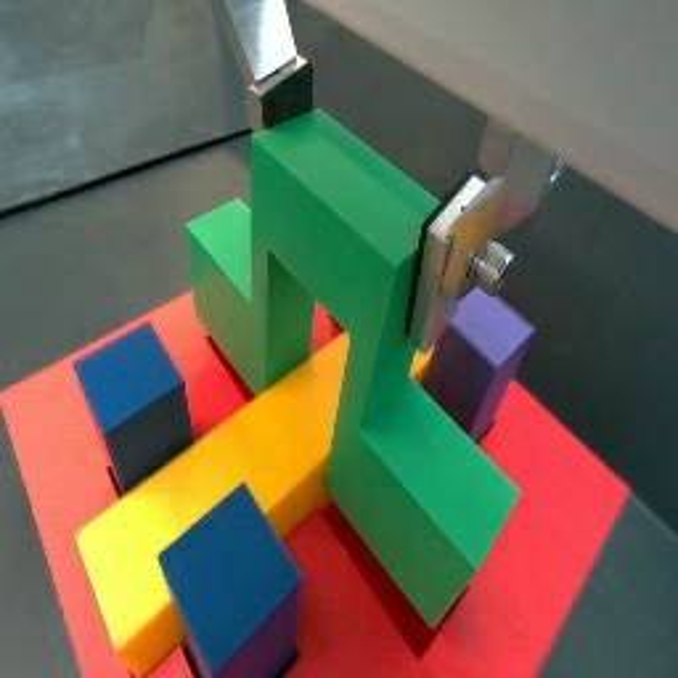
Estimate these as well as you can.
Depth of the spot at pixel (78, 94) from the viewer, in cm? Around 39.5 centimetres.
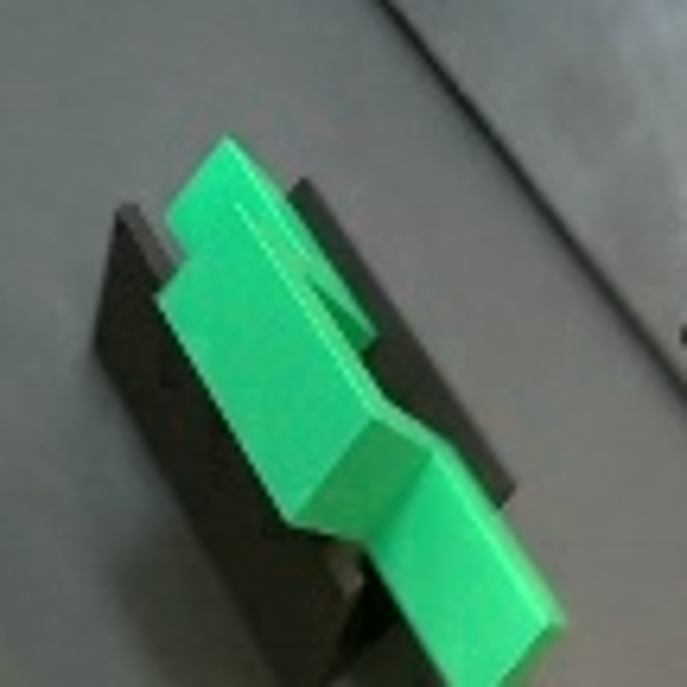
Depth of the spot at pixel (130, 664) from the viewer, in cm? Around 29.5 centimetres.
